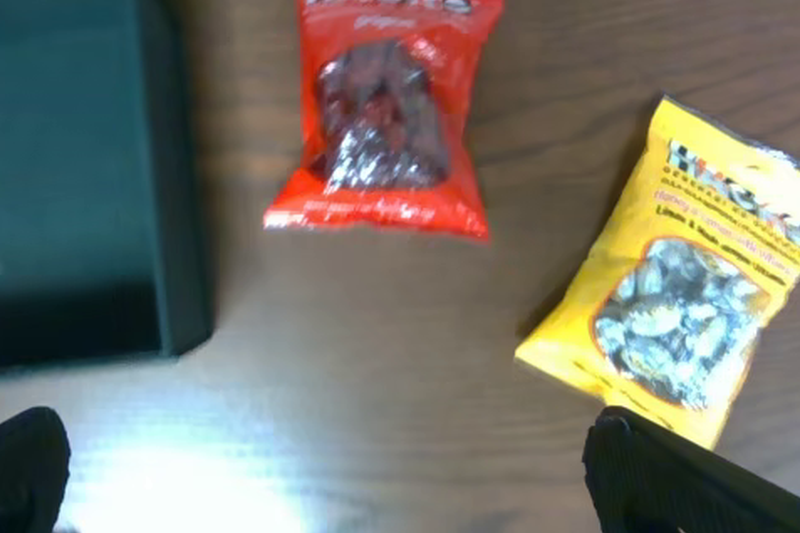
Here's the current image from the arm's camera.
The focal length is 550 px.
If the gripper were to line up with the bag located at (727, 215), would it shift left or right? right
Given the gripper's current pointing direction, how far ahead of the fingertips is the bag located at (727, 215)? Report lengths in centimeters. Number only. 19
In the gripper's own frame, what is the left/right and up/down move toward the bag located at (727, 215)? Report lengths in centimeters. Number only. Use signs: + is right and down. 21, 3
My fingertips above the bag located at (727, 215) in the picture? no
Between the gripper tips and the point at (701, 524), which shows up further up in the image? the gripper tips
